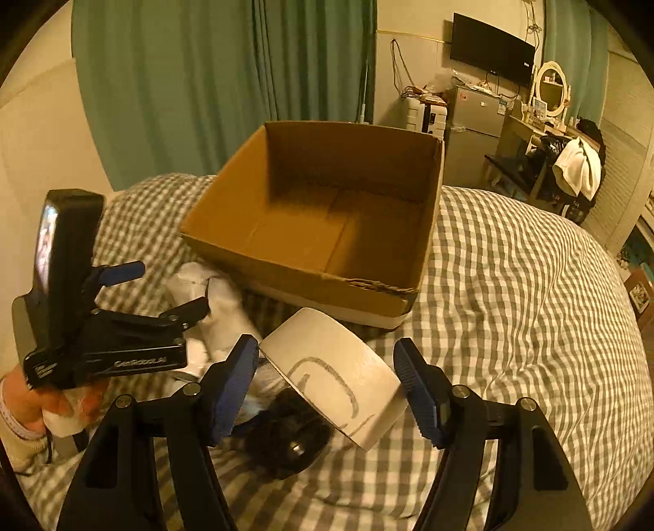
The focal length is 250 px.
Report the depth value at the checked bed @ (531, 286). (Unit: cm) No need to be exact. Answer in a sentence.

In camera coordinates, the checked bed @ (531, 286) has a depth of 25 centimetres.

What distance is the open box @ (294, 278) from the camera at in cm? No need to be exact. Answer in a sentence.

Along the camera's viewing axis, the open box @ (294, 278) is 19 centimetres out.

how far away is the spot at pixel (299, 222) from the camera in this shot
(Unit: cm) No need to be exact. Answer in a sentence.

Seen from the camera, the spot at pixel (299, 222) lies at a depth of 32 centimetres.

Quick one: depth of the spot at pixel (472, 95) in cm? No need to be exact. Answer in a sentence.

The spot at pixel (472, 95) lies at roughly 114 centimetres from the camera.

What's the depth to the spot at pixel (359, 451) in cm? No need to be exact. Answer in a sentence.

Looking through the camera, the spot at pixel (359, 451) is about 17 centimetres away.

I want to know how far the spot at pixel (364, 286) is from the camera. (Unit: cm) No need to be exact. Answer in a sentence.

Measured from the camera, the spot at pixel (364, 286) is 16 centimetres away.

Say the depth of the spot at pixel (162, 105). (Unit: cm) No need to be exact. Answer in a sentence.

Seen from the camera, the spot at pixel (162, 105) lies at a depth of 77 centimetres.

